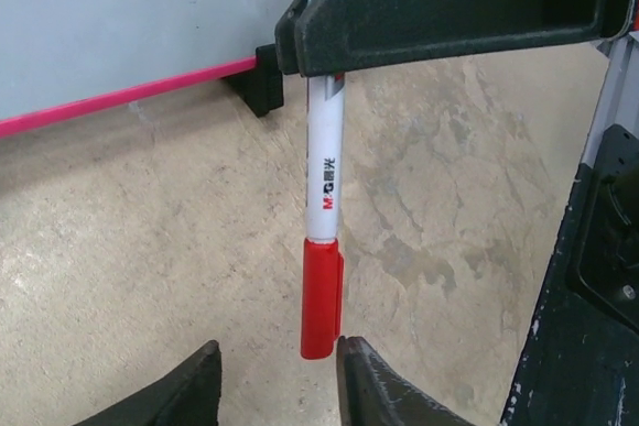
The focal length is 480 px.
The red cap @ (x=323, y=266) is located 27mm from the end effector's fingertips.
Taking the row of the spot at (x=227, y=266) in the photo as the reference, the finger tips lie below it.
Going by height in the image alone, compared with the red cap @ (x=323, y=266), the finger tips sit lower.
